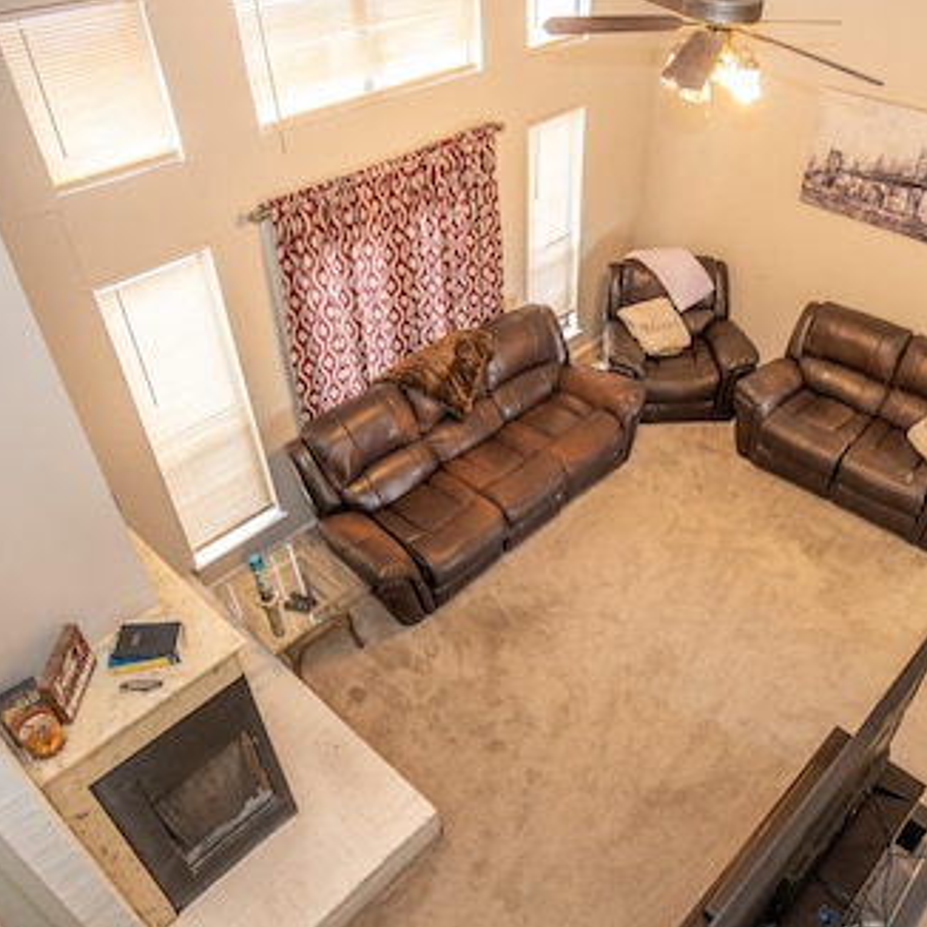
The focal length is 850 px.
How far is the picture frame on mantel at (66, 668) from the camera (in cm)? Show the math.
Edges: (75, 623), (67, 724)
Physical size ≈ 33.1 cm
Apparent size = √((75 - 67)² + (724 - 623)²) = 101 px
Depth = focal length × physical size / apparent size = 850 × 33.1 / 101 = 278.6 cm
